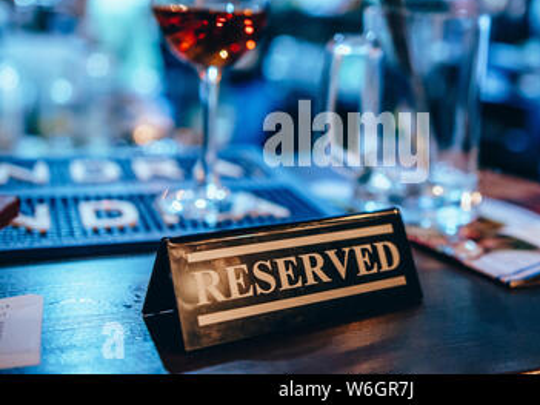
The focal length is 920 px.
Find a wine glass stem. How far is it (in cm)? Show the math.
Pixel: (210, 123)
Endpoints: (208, 187), (210, 66)
Size in the image = sqrt((210 - 208)**2 + (187 - 66)**2) = 121 px
Real size ~ 7.5 cm
Distance from the camera = focal length * real size / size in the image = 920 * 7.5 / 121 = 57.0 cm
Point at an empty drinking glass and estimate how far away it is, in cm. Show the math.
Pixel: (442, 94)
Endpoints: (425, 11), (454, 233)
Size in the image = sqrt((454 - 425)**2 + (233 - 11)**2) = 224 px
Real size ~ 14.6 cm
Distance from the camera = focal length * real size / size in the image = 920 * 14.6 / 224 = 60.0 cm
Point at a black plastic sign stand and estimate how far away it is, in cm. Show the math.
Pixel: (282, 277)
Endpoints: (146, 296), (411, 259)
Size in the image = sqrt((411 - 146)**2 + (296 - 259)**2) = 268 px
Real size ~ 13.4 cm
Distance from the camera = focal length * real size / size in the image = 920 * 13.4 / 268 = 46.0 cm
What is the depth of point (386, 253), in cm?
49.0
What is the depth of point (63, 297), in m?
0.466
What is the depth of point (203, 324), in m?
0.436
